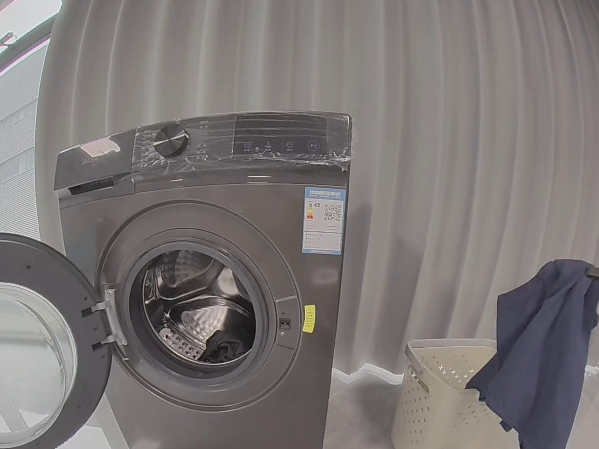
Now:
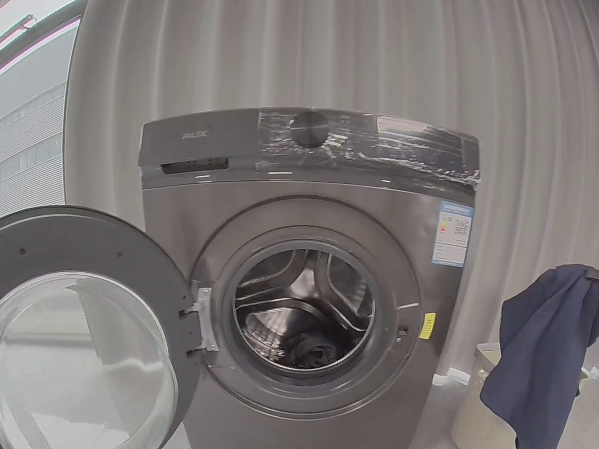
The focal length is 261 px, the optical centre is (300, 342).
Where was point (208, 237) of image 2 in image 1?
[107, 245]
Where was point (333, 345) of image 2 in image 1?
[240, 341]
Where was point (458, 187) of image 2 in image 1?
[322, 170]
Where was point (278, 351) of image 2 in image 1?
[204, 346]
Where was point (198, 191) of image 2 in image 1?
[97, 207]
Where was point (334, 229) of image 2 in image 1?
[204, 229]
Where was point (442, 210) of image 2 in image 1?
[306, 197]
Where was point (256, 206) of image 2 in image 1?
[138, 215]
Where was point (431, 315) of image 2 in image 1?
[311, 307]
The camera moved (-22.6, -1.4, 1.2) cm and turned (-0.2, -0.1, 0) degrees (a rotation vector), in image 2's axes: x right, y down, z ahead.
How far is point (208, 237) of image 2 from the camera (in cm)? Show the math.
In image 1: (107, 245)
Lens distortion: too large to triangulate
Depth by eye ≈ 41.7 cm
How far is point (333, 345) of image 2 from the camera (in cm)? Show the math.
In image 1: (240, 341)
Lens distortion: small
Without the rotation = (240, 341) rotated by (0.2, 0.1, 0) degrees = (240, 340)
Disparity in x = 240 - 333 = -93 px
Pixels from centre = 240 - 300 = -60 px
Depth = (focal length × move right - pixels from centre × move ahead) / disparity = (261 × (-22.6) - (-60) × 1.2) / (-93) = (-5898.6 - (-72)) / (-93) = -5826.6 / (-93) = 62.7 cm
